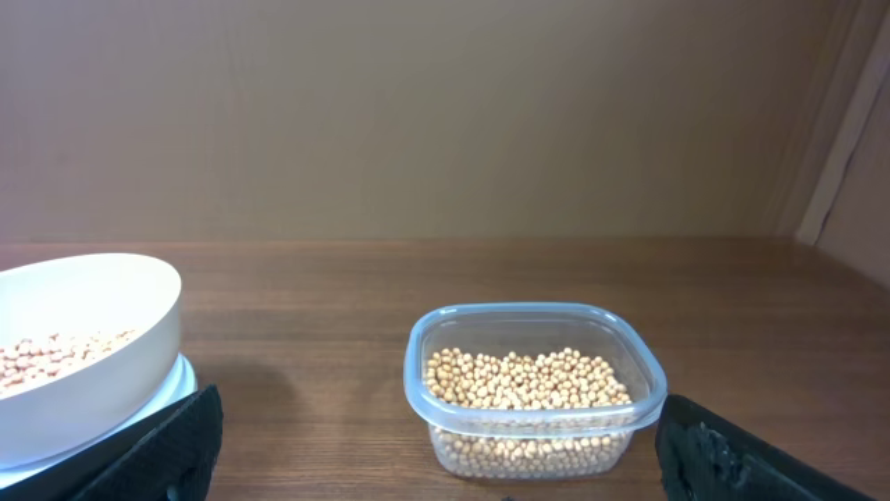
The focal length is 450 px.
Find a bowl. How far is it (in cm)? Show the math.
Position in the image: (511, 444)
Opposite edges: (405, 390), (666, 390)
Size in pixels = 666 - 405 = 261 px
True size ~ 15.3 cm
Depth = focal length * true size / size in pixels = 450 * 15.3 / 261 = 26.4 cm
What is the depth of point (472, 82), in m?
0.551
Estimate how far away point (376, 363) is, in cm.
39.5
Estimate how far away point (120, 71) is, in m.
0.529
